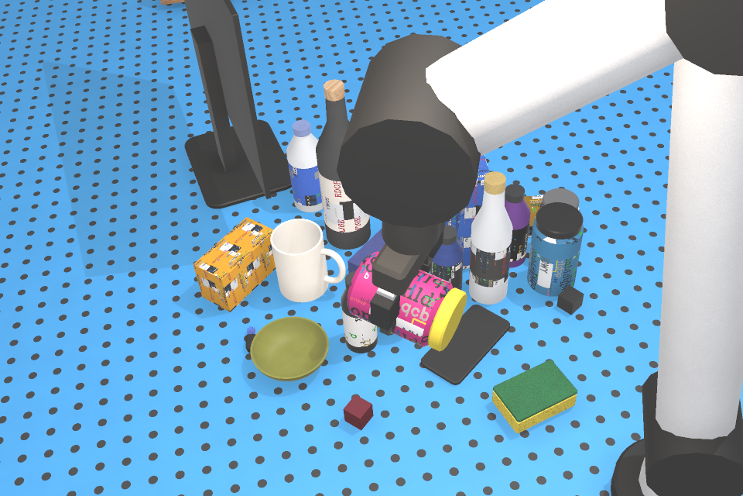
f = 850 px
- the jar at (555,248) depth value: 1.25 m
- 3D distance between the jar at (555,248) and the bottle at (337,206): 0.35 m
- the cube at (570,300) camera range: 1.28 m
- estimated depth of the bowl at (289,349): 1.28 m
